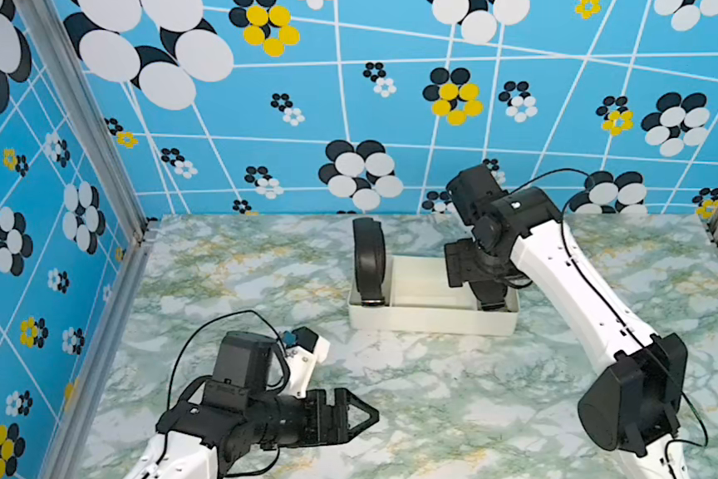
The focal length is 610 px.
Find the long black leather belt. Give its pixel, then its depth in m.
(371, 244), 0.970 m
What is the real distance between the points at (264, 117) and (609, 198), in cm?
68.9
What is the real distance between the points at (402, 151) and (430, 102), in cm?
11.8
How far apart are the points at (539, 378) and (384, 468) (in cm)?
29.6
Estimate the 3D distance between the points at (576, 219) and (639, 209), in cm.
12.8
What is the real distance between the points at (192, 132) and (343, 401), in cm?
62.5
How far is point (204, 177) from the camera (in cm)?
118.6
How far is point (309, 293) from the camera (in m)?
1.129
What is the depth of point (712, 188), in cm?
120.3
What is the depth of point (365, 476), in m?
0.907
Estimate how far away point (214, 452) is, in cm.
58.2
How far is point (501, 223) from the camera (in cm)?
72.0
